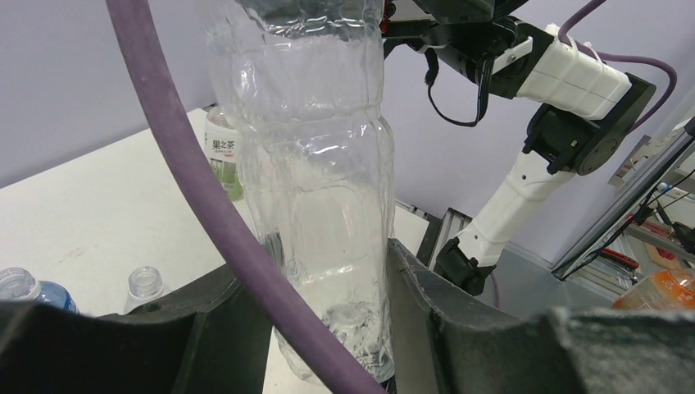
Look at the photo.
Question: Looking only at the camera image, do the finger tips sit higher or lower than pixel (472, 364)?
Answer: higher

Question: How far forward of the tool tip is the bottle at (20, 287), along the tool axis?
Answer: approximately 1.9 in

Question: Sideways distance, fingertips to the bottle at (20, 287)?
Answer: 10.8 in left

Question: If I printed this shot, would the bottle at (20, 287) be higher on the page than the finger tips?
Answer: no

